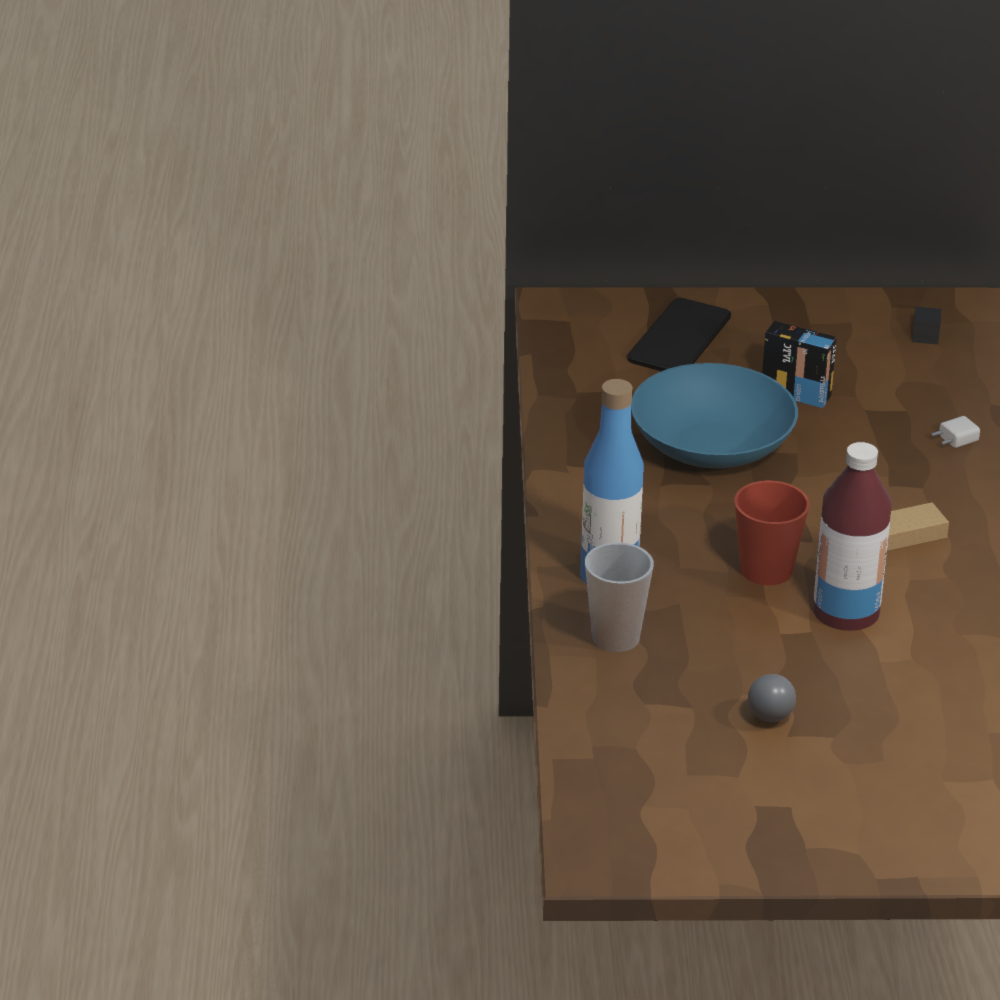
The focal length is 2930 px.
<question>The bottle located at <853, 544>: how wide? In feet, please.</question>
<answer>0.2 feet.</answer>
